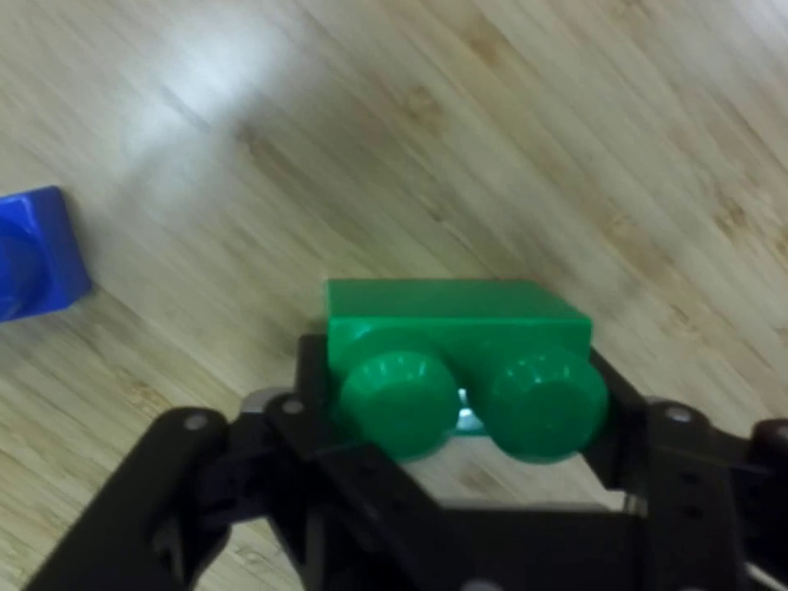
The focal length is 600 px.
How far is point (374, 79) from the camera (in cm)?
16.6
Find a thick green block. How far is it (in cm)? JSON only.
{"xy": [445, 347], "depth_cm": 13.9}
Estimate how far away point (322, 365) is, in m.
0.142
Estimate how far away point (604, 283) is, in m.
0.186
